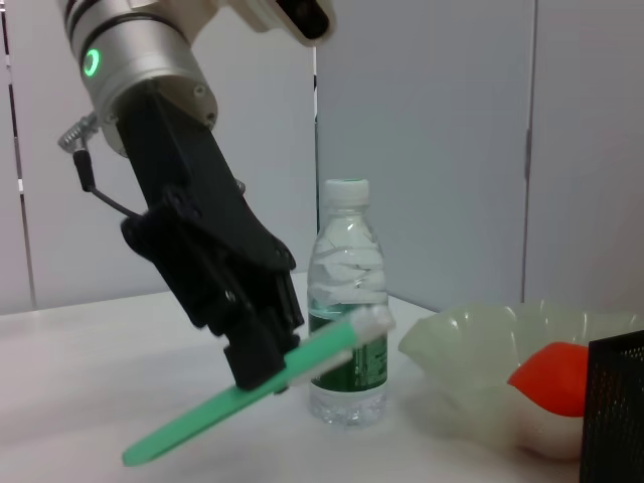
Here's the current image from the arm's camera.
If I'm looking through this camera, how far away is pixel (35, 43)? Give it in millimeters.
733 millimeters
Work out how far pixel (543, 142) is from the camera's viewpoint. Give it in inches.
22.3 inches
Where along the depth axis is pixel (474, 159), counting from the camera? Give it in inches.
25.4 inches
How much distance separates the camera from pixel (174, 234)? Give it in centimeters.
27.1 centimeters
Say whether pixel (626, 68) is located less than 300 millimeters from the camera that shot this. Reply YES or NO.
NO
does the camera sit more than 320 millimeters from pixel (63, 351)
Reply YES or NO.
YES
